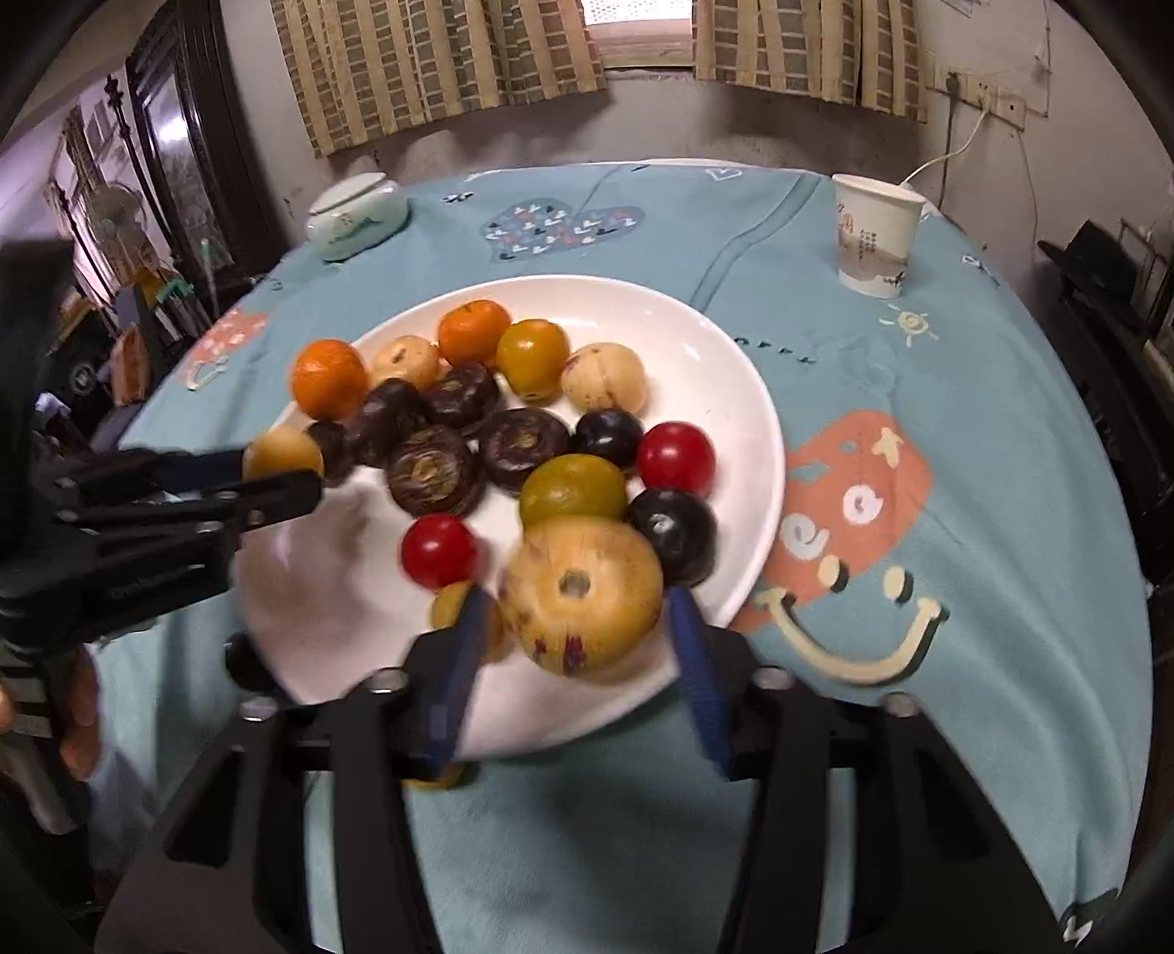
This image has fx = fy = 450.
Q1. Does the big speckled yellow fruit located at (580, 594) surpass 9 centimetres in width? Reply YES or NO.
A1. NO

Q2. Between the paper cup located at (878, 213) and the white plate located at (332, 610), which is further from where the shot was taken?
A2. paper cup

Q3. Depth to the small yellow fruit located at (283, 448), please. Answer in cm.
A3. 15.6

Q4. Depth of the big speckled yellow fruit located at (580, 594) from the viewer, in cm?
A4. 10.7

